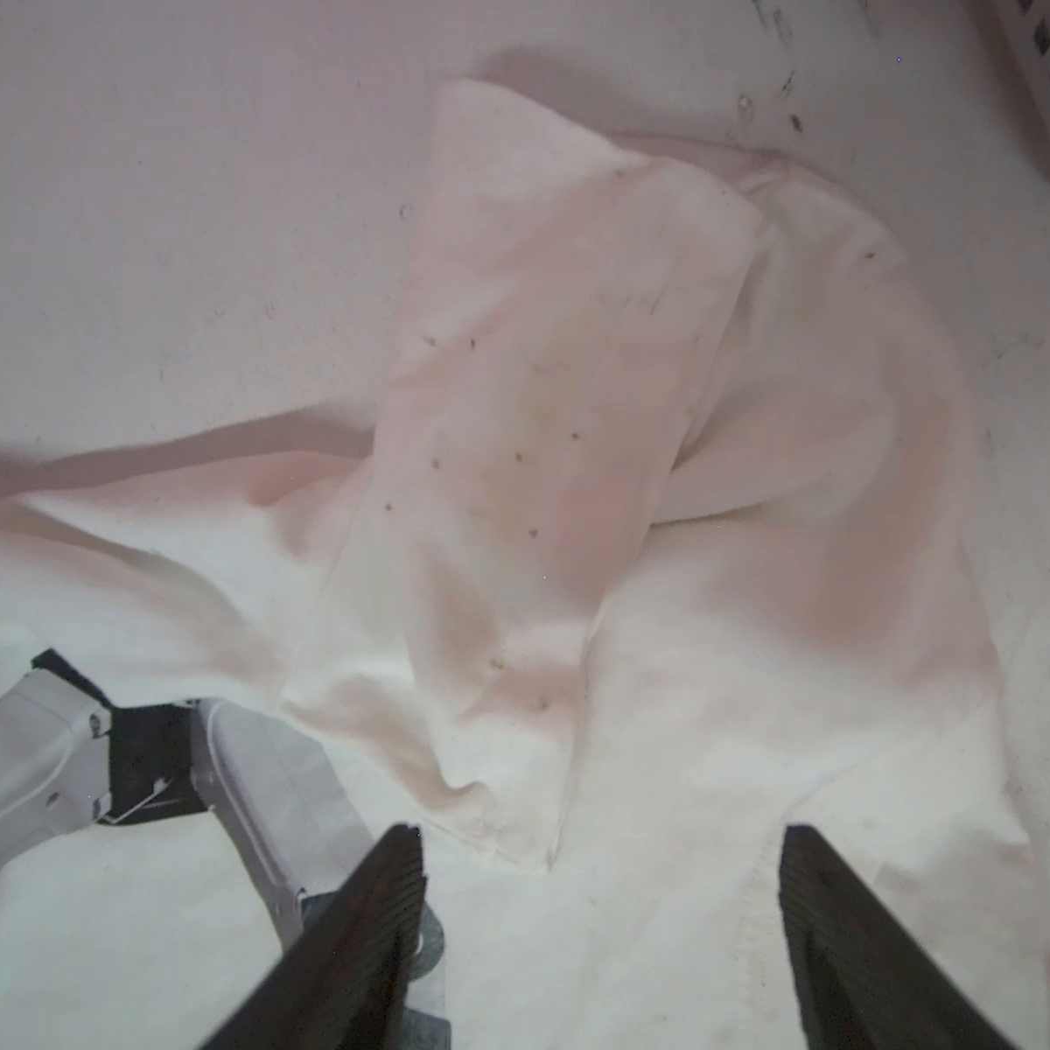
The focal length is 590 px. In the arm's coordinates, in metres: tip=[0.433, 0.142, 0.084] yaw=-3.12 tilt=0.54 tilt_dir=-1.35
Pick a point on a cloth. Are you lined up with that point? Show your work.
Cloth: pixel (618, 625)
Spot straight below the gripper: (616, 733)
Error right in the picture ≈ 0.001 m
Error up in the picture ≈ 0.027 m
Picture right, in the arm's axes = (cos(yaw), sin(yaw)) = (cos(-3.12), sin(-3.12)) = (-1.000, -0.022)
Picture up, in the arm's axes = (-sin(yaw), cos(yaw)) = (0.022, -1.000)
Move = error right × picture right + error up × picture up = 0.001 × (-1.000, -0.022) + 0.027 × (0.022, -1.000) = (0.000, -0.027) m
Goal = tip + move = (0.433, 0.142) + (0.000, -0.027) = (0.433, 0.115) m
Length of the move = √(0.000² + (-0.027)²) = 0.027 m
Lined up (within 0.02 m)? 0.027 ≥ 0.02, so no
